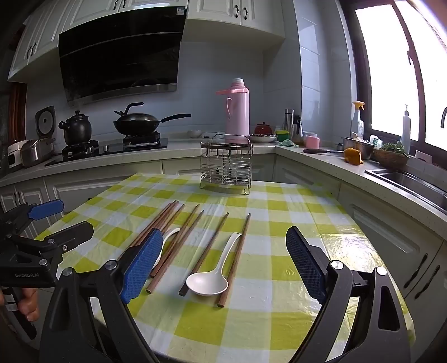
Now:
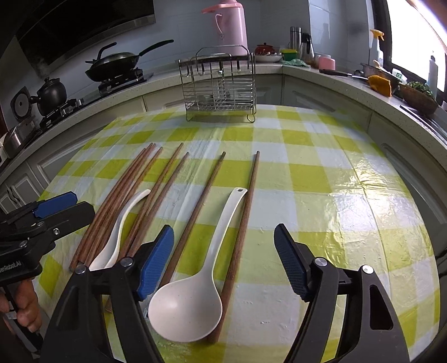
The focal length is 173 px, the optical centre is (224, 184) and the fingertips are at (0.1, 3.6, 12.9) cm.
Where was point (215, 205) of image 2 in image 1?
[222, 240]
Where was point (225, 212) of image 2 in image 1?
[228, 244]
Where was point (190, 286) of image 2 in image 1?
[209, 275]
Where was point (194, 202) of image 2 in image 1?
[209, 238]
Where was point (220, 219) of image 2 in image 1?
[225, 247]
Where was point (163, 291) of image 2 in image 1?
[193, 276]
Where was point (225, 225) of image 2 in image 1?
[228, 250]
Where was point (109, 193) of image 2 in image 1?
[146, 226]
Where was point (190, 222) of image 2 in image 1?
[207, 247]
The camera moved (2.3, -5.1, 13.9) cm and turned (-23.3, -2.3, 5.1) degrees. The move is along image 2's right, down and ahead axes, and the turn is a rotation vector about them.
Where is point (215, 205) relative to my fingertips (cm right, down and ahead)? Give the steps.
Match in image 1: (222, 240)
Lens distortion: too large to triangulate
Depth by eye ≈ 20.0 cm
Right of the camera = (x − centre x) × depth ÷ focal length = (215 − 224) × 20.0 ÷ 173 = -1.0 cm
Down from the camera = (y − centre y) × depth ÷ focal length = (205 − 184) × 20.0 ÷ 173 = 2.4 cm
From the fingertips = (right, down, depth) − fingertips = (-1.0, 2.4, 20.0) − (0.1, 3.6, 12.9) = (-1.1, -1.2, 7.1) cm
Between the fingers? no
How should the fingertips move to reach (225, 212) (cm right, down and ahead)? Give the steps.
Match in image 1: (228, 244)
Lens distortion: too large to triangulate
Depth by eye ≈ 18.8 cm
Right of the camera = (x − centre x) × depth ÷ focal length = (225 − 224) × 18.8 ÷ 173 = 0.1 cm
Down from the camera = (y − centre y) × depth ÷ focal length = (212 − 184) × 18.8 ÷ 173 = 3.0 cm
From the fingertips = (right, down, depth) − fingertips = (0.1, 3.0, 18.8) − (0.1, 3.6, 12.9) = (0.0, -0.6, 5.9) cm
Between the fingers? no
